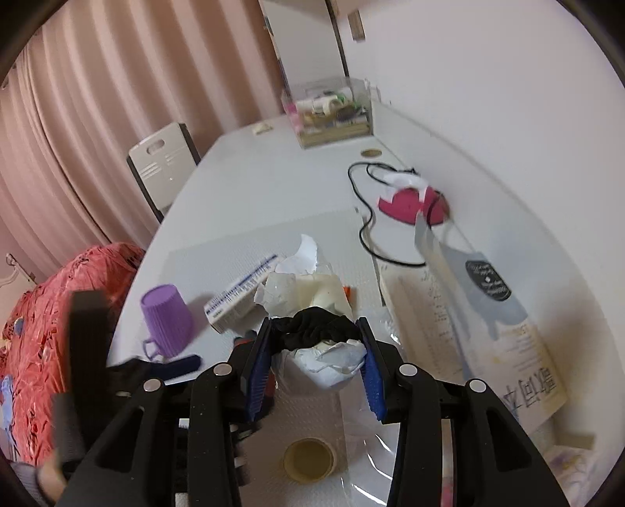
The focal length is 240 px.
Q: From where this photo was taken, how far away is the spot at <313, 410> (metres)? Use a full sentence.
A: The spot at <313, 410> has a depth from the camera of 0.182 metres.
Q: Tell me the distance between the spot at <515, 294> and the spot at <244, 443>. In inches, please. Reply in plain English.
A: Straight-line distance, the spot at <515, 294> to the spot at <244, 443>: 11.8 inches.
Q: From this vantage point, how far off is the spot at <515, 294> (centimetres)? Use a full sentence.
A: The spot at <515, 294> sits 17.5 centimetres from the camera.
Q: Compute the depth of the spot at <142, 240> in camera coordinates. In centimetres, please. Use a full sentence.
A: The spot at <142, 240> lies at roughly 147.1 centimetres from the camera.
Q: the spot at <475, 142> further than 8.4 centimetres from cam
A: yes
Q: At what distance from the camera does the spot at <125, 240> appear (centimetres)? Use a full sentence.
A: The spot at <125, 240> is at a depth of 140.6 centimetres.
